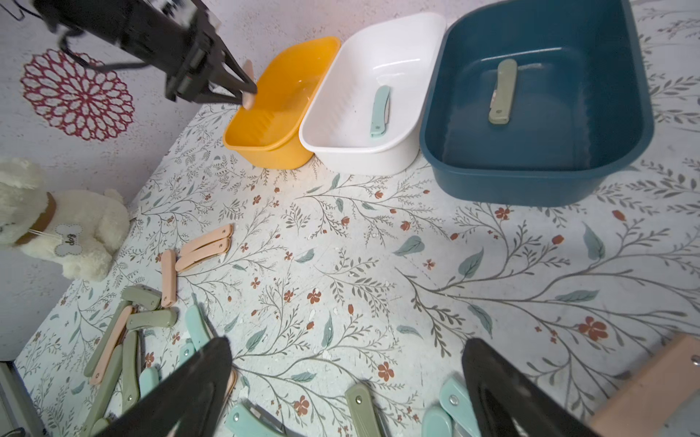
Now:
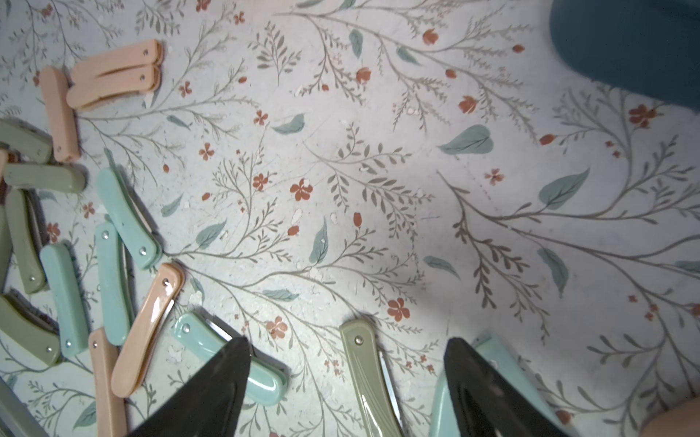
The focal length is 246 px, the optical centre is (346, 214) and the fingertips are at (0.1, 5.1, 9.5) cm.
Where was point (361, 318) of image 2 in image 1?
[360, 383]
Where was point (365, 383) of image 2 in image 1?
[365, 435]
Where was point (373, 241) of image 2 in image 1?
[362, 322]
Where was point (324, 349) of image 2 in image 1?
[336, 417]
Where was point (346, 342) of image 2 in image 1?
[350, 404]
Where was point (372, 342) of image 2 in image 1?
[368, 400]
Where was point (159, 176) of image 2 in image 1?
[224, 305]
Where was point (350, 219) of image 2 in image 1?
[346, 309]
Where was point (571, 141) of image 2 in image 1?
[468, 235]
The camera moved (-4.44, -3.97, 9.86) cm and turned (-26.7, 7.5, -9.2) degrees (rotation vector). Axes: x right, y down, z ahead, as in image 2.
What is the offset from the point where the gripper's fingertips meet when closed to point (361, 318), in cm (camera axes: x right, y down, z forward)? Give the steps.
In image 1: (360, 383)
Lens distortion: small, but non-square pixels can throw off triangulation
Depth ~ 16.6 cm
Right of the camera ~ 1.0 cm
Down from the camera ~ 6.6 cm
From the fingertips = (right, down, depth) - fingertips = (1.0, 6.6, 16.6) - (0.1, 5.1, 9.5) = (0.9, 1.5, 7.1) cm
Between the fingers? no
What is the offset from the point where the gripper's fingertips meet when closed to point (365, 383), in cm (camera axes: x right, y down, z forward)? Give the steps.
In image 1: (365, 435)
Lens distortion: small
With the camera's turn undone = (365, 435) rotated by (26.7, -7.5, 9.2) degrees = (312, 280)
Shift in y = 280 - 383 = -103 px
Pixels from centre = 280 - 214 = 66 px
Depth = (focal length * move down - pixels from centre * move ahead) / shift = (246 * (-3.97) - 66 * 9.86) / (-103) = (-976.62 - 650.76) / (-103) = -1627.38 / (-103) = 15.8 cm
Right of the camera ~ 1.2 cm
Down from the camera ~ 10.2 cm
From the fingertips = (right, down, depth) - fingertips = (1.2, 10.2, 15.8) - (0.1, 5.1, 9.5) = (1.1, 5.1, 6.3) cm
Between the fingers? no
